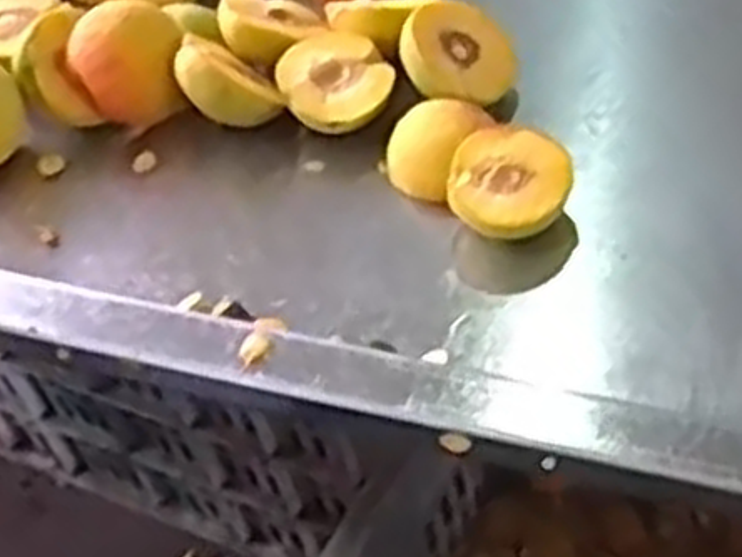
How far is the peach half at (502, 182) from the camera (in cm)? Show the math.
Opposite edges: (446, 182), (574, 182)
Actual span ~ 5.9 cm
Span in the image = 574 - 446 = 128 px
Focal length ~ 1200 px
Distance from the camera = focal length * actual span / span in the image = 1200 * 5.9 / 128 = 55.3 cm
